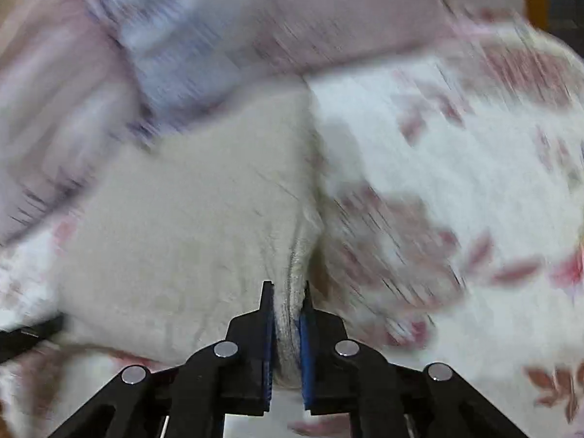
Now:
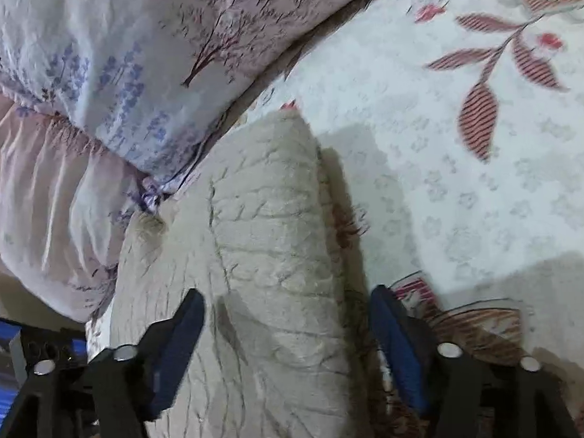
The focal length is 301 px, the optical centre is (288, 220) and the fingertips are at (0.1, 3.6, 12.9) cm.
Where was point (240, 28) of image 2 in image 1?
[289, 43]
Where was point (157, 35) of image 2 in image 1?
[241, 20]
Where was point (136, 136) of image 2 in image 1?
[173, 79]
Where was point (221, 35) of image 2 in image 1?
[276, 42]
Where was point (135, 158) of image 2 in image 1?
[155, 96]
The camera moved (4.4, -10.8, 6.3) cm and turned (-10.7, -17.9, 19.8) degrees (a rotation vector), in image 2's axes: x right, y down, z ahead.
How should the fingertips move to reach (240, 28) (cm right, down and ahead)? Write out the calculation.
Same point in image 1: (289, 43)
Lens distortion: large, but it has little effect on this depth
Without the rotation = (289, 43) rotated by (10.7, 17.9, -19.8) degrees = (309, -52)
Disparity in y = -52 − 28 = -80 px
Pixels from centre = -52 − 220 = -272 px
Depth = (focal length × move down − pixels from centre × move ahead) / disparity = (301 × (-10.8) − (-272) × 6.3) / (-80) = (-3250.8 − (-1713.6)) / (-80) = -1537.2 / (-80) = 19.2 cm
Right of the camera ≈ -3.7 cm
Down from the camera ≈ -14.5 cm
Offset = (right, down, depth) − fingertips = (-3.7, -14.5, 19.2) − (0.1, 3.6, 12.9) = (-3.8, -18.1, 6.3) cm
Between the fingers? no
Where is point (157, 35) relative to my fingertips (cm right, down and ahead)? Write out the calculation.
Same point in image 1: (241, 20)
Lens distortion: large, but it has little effect on this depth
Without the rotation = (241, 20) rotated by (10.7, 17.9, -19.8) degrees = (251, -46)
Disparity in x = 251 − 157 = 94 px
Pixels from centre = 251 − 288 = -37 px
Depth = (focal length × move right − pixels from centre × move ahead) / disparity = (301 × 4.4 − (-37) × 6.3) / 94 = (1324.4 − (-233.1)) / 94 = 1557.5 / 94 = 16.6 cm
Right of the camera ≈ -9.2 cm
Down from the camera ≈ -12.9 cm
Offset = (right, down, depth) − fingertips = (-9.2, -12.9, 16.6) − (0.1, 3.6, 12.9) = (-9.3, -16.5, 3.7) cm
Between the fingers? no
